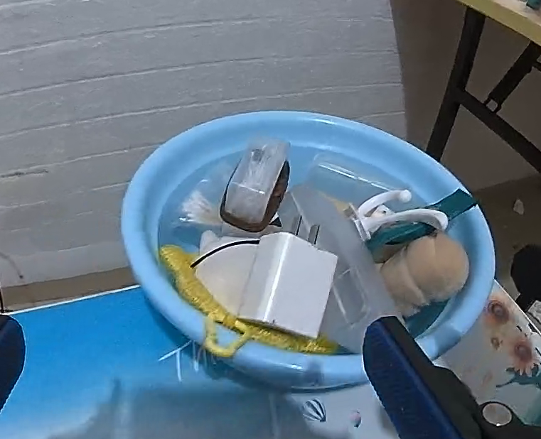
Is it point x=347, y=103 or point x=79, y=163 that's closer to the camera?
point x=79, y=163

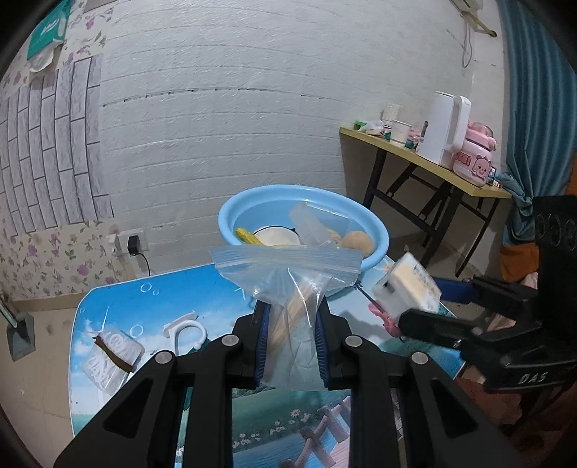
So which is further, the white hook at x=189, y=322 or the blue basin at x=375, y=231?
the blue basin

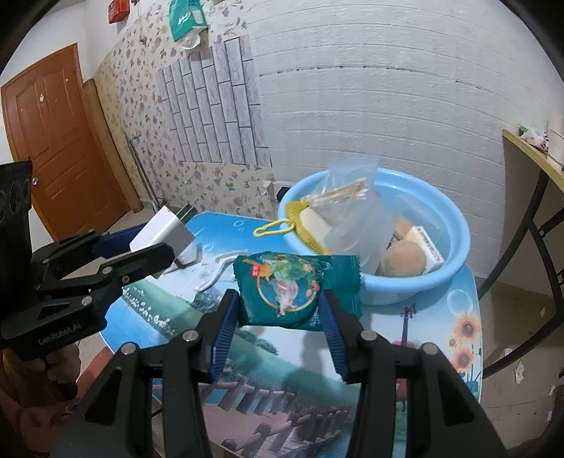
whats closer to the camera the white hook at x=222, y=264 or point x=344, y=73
the white hook at x=222, y=264

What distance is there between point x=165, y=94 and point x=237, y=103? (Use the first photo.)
13.5 centimetres

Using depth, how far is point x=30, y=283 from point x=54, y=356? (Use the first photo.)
69.3 centimetres

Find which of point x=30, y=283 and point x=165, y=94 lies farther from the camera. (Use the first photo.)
point x=30, y=283

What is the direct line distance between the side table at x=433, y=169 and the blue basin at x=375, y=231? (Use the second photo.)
34.2 centimetres

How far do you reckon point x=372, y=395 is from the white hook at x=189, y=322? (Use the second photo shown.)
25.0 centimetres

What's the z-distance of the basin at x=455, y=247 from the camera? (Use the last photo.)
20.2 centimetres

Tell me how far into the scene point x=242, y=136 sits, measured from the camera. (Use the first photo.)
35.7 centimetres

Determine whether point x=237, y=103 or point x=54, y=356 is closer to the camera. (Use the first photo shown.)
point x=54, y=356

